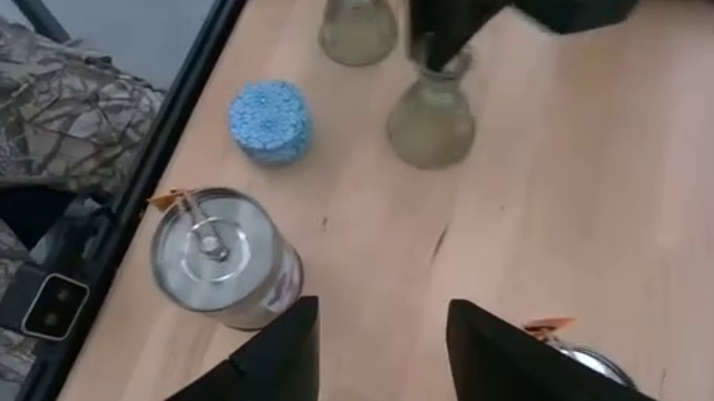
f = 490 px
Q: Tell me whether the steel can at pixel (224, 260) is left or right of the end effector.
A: Left.
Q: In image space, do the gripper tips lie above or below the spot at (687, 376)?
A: Above.
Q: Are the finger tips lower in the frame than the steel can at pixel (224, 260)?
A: Yes.
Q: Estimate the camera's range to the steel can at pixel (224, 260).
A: Around 274 millimetres.
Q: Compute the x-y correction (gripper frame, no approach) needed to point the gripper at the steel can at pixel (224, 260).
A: Left: 78 millimetres, then down: 52 millimetres.
